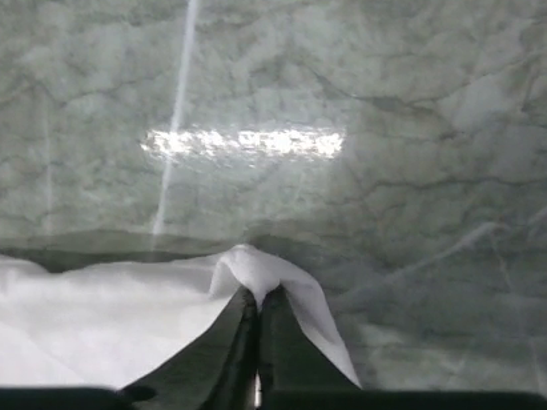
Query: Figure out whether the spot at pixel (68, 160) or the spot at pixel (28, 365) is nearer the camera.
Result: spot at pixel (68, 160)
Query: Figure out whether the spot at pixel (530, 15) or the spot at pixel (344, 203) is nearer the camera.
Result: spot at pixel (530, 15)
Query: Figure out whether the spot at pixel (379, 199) or the spot at pixel (491, 64) is nearer the camera.
Result: spot at pixel (491, 64)
Query: Estimate, in the real 3D scene, the distance from the spot at pixel (379, 199) to the spot at pixel (28, 365). In centimetres, please.
Result: 16.6
Query: Depth of the spot at pixel (285, 116) from the viewer in centimetres?
Result: 12.9
